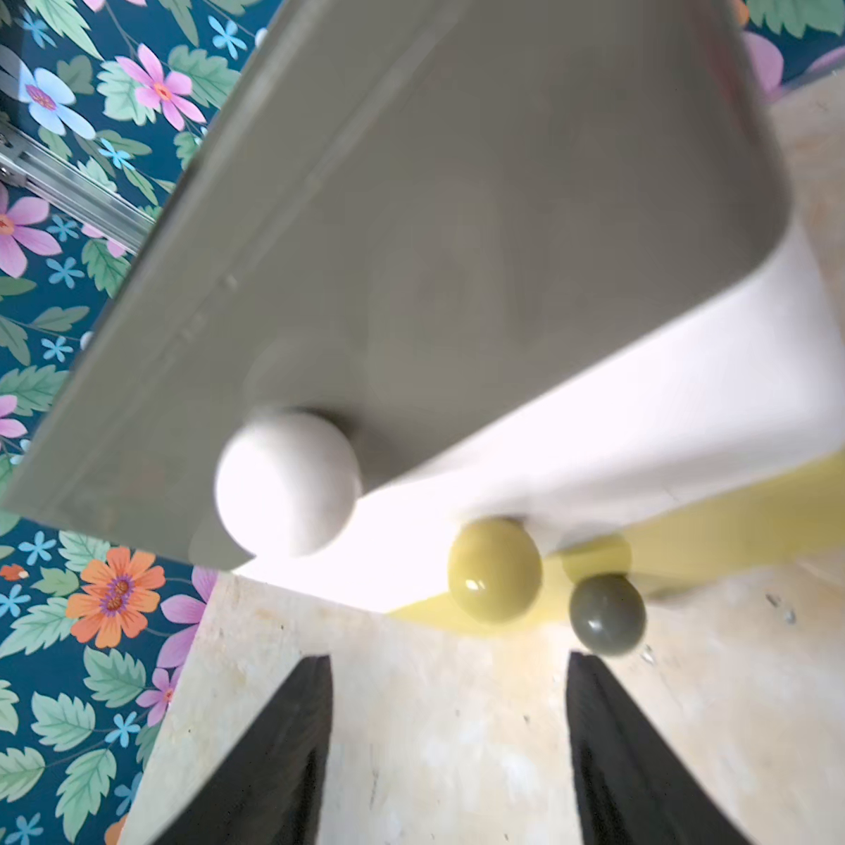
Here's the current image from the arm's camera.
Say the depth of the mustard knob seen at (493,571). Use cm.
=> about 13.1 cm
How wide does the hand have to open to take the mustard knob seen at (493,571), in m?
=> about 0.027 m
